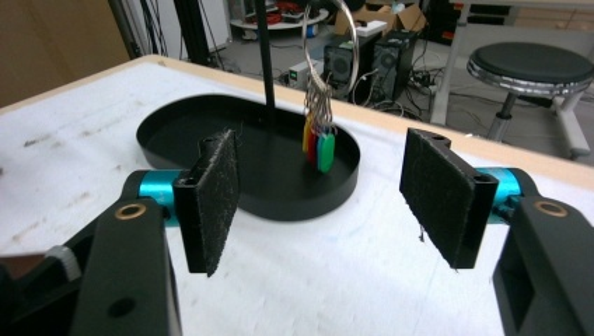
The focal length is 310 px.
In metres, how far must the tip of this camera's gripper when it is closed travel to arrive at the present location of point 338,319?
0.157

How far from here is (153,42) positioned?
1.259 meters

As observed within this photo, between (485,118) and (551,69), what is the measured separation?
2.754 ft

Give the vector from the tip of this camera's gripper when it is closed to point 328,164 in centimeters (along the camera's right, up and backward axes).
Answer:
(2.6, 1.0, -22.1)

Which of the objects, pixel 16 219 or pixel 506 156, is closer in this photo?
pixel 16 219

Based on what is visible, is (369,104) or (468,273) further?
(369,104)

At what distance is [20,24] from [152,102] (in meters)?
1.465

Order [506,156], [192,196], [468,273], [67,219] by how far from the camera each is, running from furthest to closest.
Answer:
[506,156], [67,219], [468,273], [192,196]

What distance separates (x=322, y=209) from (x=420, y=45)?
8.568 feet

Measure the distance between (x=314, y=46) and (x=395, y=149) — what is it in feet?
7.751

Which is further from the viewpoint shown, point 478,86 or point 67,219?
point 478,86

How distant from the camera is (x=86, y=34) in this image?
5.284 ft

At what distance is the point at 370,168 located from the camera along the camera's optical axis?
355 mm

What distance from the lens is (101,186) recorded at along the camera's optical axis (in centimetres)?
35.2

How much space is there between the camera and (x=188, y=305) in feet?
0.783

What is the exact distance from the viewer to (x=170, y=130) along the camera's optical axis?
0.436 meters

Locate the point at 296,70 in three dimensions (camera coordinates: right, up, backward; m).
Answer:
(-0.003, 0.577, -1.812)

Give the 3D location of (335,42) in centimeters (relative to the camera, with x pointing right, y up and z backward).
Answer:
(20.0, 64.7, -157.4)

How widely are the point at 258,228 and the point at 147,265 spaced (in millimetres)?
243

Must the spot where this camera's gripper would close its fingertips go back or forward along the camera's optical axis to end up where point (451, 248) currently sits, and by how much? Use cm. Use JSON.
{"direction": "back", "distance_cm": 3.0}

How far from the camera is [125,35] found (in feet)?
5.860

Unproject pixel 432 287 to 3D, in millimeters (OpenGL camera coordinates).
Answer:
(108, -96, -241)

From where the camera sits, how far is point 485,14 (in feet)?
4.969

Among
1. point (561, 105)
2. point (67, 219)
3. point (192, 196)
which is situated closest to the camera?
point (192, 196)

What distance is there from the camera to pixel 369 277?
0.251m

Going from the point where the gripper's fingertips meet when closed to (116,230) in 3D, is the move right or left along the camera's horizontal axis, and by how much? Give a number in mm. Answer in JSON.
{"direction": "left", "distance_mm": 47}

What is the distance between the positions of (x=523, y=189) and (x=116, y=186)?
0.381 meters
